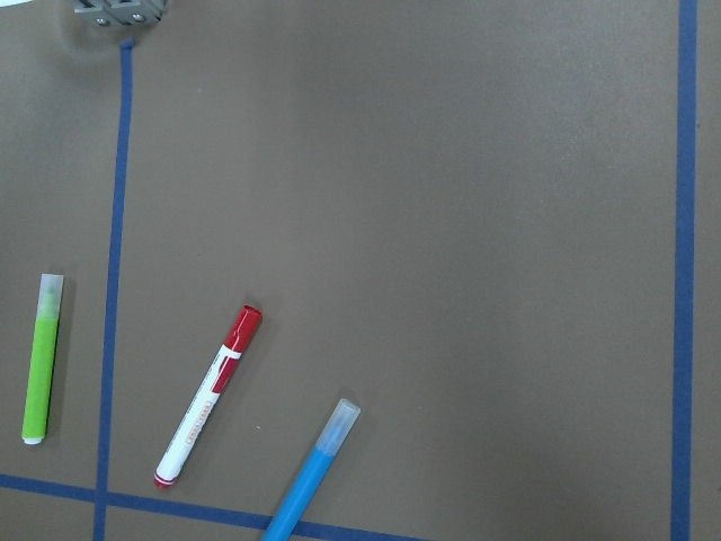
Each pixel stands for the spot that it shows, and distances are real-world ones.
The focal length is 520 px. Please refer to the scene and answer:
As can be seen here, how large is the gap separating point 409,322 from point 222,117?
0.685 feet

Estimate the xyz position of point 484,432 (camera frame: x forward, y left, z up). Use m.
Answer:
(0.331, -0.079, -0.104)

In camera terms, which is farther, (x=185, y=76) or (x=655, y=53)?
(x=185, y=76)

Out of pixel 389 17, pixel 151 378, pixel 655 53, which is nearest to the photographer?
pixel 655 53

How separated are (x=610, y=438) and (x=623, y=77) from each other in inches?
8.84

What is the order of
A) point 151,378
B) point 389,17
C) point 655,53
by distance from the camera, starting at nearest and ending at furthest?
1. point 655,53
2. point 389,17
3. point 151,378

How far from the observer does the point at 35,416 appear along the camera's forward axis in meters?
0.40

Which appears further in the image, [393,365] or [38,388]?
[38,388]

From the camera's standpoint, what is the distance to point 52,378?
0.41 m

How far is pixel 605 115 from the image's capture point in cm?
32.8

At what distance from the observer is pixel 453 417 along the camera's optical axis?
0.34m

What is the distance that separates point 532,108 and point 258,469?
0.31 m

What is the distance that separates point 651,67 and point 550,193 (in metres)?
0.10

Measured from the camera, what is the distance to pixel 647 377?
1.021ft

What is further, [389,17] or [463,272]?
[389,17]

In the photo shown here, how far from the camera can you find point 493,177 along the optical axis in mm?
342

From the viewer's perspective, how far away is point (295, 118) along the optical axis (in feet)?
1.24

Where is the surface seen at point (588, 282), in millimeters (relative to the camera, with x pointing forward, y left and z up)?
(323, -142, -8)

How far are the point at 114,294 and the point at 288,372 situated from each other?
0.513 ft

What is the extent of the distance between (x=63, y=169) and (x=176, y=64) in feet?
0.42

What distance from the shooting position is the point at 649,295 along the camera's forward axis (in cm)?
31.4

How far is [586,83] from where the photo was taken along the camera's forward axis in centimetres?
33.2

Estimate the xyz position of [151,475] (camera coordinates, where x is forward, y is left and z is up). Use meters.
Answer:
(0.387, 0.156, -0.154)
